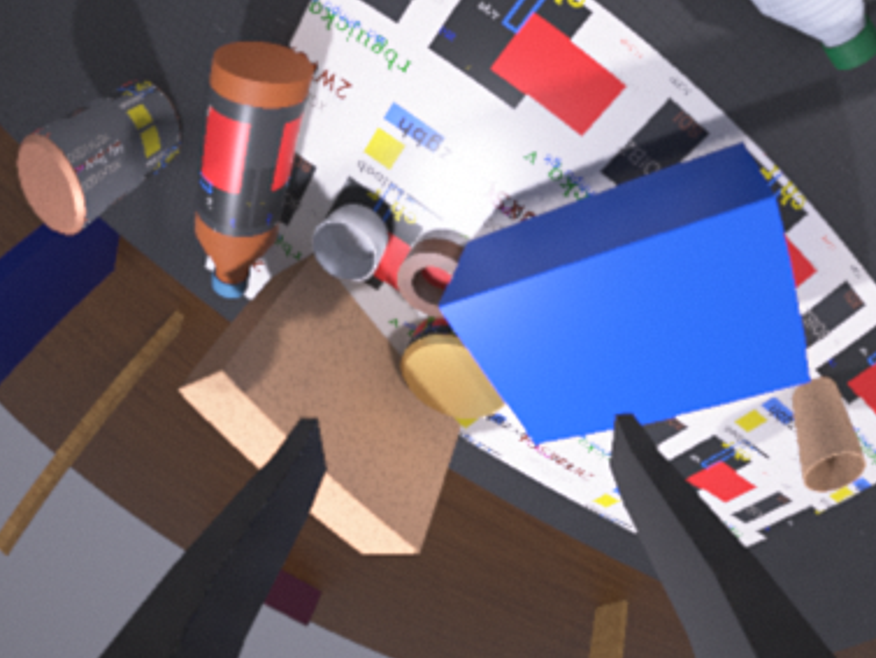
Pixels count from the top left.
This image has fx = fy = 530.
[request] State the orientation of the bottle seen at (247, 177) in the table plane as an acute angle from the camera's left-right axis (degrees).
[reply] approximately 70 deg
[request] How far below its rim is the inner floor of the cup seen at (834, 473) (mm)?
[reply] approximately 72 millimeters
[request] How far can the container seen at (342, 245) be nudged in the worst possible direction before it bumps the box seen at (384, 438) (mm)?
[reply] approximately 19 millimeters
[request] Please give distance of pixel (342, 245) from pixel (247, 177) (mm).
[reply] approximately 97 millimeters
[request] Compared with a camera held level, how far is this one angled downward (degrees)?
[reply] approximately 46 deg
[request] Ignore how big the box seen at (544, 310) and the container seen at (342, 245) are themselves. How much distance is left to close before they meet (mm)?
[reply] approximately 55 millimeters
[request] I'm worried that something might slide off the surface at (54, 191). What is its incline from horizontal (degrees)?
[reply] approximately 0 deg
